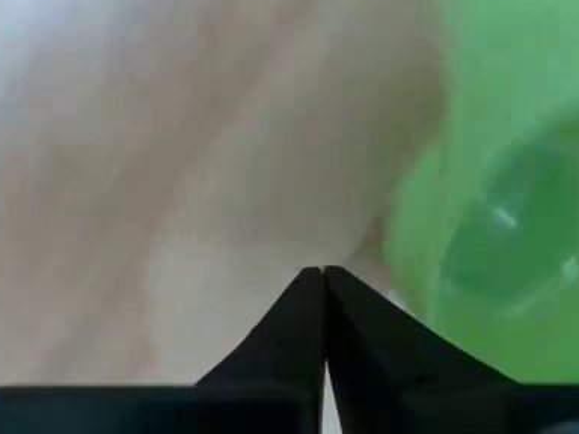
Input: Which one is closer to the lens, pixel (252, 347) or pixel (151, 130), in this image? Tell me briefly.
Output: It looks like pixel (252, 347) is nearer.
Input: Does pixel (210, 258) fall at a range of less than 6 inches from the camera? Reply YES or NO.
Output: YES
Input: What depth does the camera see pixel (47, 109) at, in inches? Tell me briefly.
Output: 4.1 inches.
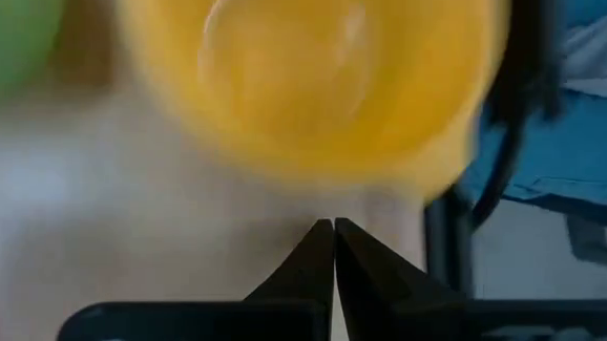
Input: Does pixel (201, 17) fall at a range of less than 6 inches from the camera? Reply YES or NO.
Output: YES
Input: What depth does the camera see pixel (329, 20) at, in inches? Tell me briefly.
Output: 4.5 inches.
